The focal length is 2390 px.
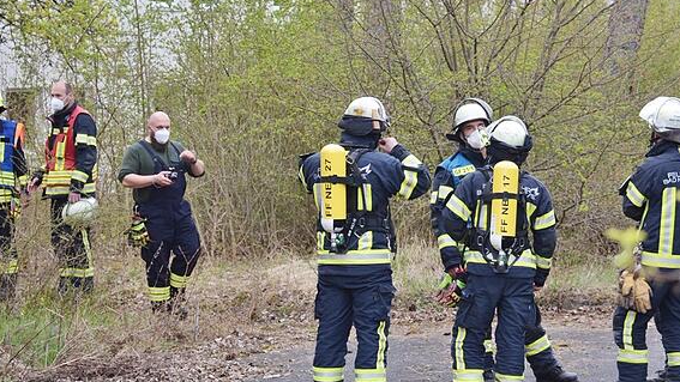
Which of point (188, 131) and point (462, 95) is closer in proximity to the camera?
point (462, 95)

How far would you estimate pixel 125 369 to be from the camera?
17.2 meters

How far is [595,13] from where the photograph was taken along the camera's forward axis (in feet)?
80.1

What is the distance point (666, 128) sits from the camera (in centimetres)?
1505

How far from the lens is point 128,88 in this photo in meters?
30.9

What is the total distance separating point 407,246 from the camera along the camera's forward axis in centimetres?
2728

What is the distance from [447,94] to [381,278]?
10.0m

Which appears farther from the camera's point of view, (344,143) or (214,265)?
(214,265)

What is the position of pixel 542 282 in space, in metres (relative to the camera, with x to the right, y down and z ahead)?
(1.28, 0.58, 15.11)

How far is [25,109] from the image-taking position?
2971 cm

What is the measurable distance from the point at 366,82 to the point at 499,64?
5.60 feet

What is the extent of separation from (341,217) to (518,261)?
113 cm

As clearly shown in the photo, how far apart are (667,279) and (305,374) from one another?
149 inches

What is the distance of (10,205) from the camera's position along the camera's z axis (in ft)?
73.5

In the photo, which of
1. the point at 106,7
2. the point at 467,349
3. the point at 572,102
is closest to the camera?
the point at 467,349

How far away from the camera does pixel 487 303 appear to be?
14640 millimetres

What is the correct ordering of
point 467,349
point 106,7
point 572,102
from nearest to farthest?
1. point 467,349
2. point 572,102
3. point 106,7

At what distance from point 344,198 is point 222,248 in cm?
1549

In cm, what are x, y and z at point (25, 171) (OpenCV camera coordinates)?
(-297, -18, 2263)

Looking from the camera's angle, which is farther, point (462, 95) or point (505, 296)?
point (462, 95)

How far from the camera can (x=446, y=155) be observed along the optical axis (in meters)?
24.6

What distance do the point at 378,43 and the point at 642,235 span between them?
1836 centimetres

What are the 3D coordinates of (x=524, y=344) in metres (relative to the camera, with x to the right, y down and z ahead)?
(1.20, 1.00, 15.54)
